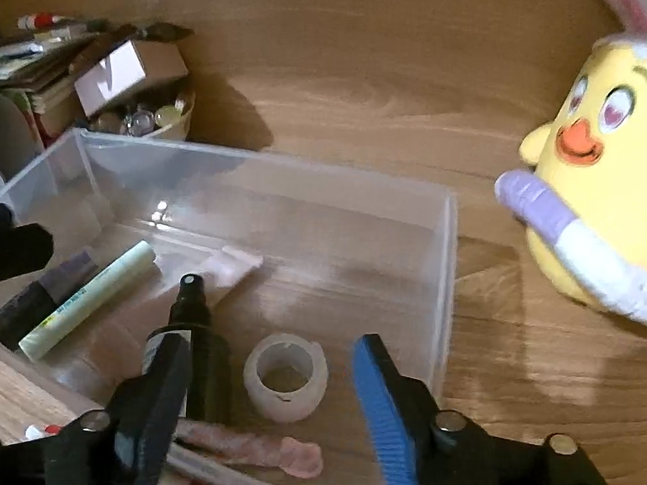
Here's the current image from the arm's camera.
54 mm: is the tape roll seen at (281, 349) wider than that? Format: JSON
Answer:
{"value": false}
